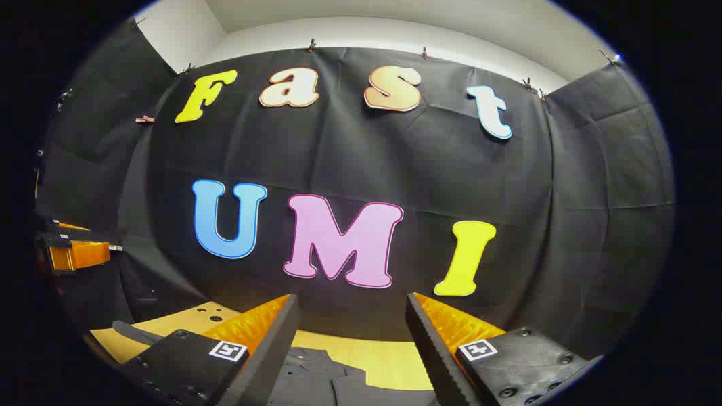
Between pixel (201, 69) and the table at (381, 361), the one more in the foreground is the table at (381, 361).
Pixel (193, 249) appears at a camera distance of 0.627 m.
From pixel (356, 214) to the table at (381, 361) it is 0.603 m.
From the viewpoint of this photo, pixel (238, 233) is 0.660 m away.
The camera is separated from pixel (356, 214) by 0.664 m.
The camera sees pixel (434, 164) at a depth of 0.671 m.
